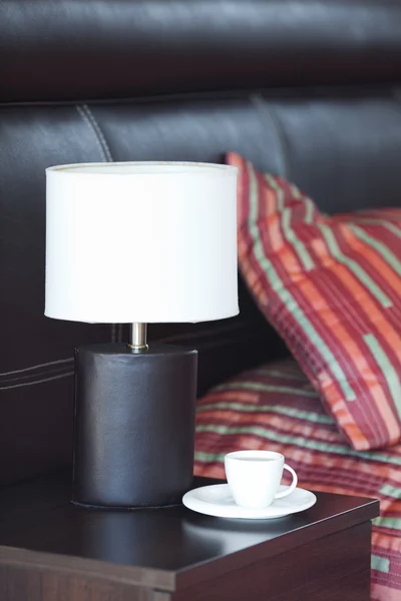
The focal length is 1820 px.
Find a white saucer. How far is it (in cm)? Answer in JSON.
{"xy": [229, 509], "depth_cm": 184.6}
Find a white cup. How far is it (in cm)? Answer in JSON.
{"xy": [257, 477], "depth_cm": 184.2}
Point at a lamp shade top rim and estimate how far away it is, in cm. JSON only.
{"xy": [142, 167], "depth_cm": 198.8}
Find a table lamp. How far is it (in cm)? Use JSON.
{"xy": [138, 285], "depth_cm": 181.7}
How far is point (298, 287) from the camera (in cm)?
223.5
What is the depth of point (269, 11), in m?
2.459
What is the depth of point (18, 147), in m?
2.074
